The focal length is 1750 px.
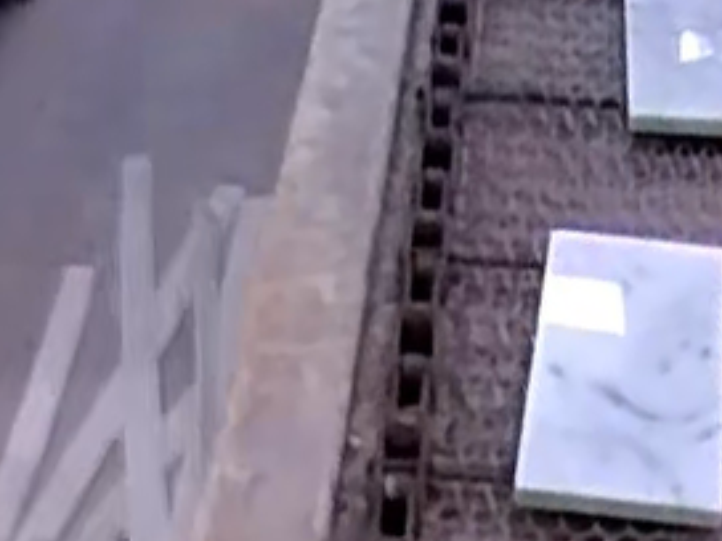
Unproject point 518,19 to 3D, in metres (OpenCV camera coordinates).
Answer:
(0.089, -0.142, 0.978)

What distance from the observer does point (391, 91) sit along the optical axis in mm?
889

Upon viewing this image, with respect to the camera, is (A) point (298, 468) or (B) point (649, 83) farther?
(B) point (649, 83)

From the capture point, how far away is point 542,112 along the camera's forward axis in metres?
0.899

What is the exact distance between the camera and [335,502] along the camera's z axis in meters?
0.669

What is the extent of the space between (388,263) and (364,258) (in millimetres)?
11

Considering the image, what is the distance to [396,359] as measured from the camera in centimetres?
72.8

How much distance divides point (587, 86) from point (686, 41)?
6.2 cm

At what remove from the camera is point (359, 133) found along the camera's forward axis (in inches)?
33.44

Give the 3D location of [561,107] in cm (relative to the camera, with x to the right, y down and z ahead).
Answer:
(10.4, -8.5, 89.9)

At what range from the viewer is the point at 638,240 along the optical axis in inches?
31.01

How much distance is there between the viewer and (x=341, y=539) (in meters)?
0.659

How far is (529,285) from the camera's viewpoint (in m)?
0.782

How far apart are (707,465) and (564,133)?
0.265 m

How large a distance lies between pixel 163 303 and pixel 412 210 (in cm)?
115.6

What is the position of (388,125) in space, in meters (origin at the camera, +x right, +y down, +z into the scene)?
(0.014, -0.072, 0.866)

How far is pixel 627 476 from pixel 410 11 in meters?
0.390

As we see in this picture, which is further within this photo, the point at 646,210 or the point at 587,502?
the point at 646,210

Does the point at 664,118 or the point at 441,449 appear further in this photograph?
the point at 664,118

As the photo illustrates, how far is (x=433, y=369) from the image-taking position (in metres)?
0.728

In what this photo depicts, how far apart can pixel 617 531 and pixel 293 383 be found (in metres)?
0.149
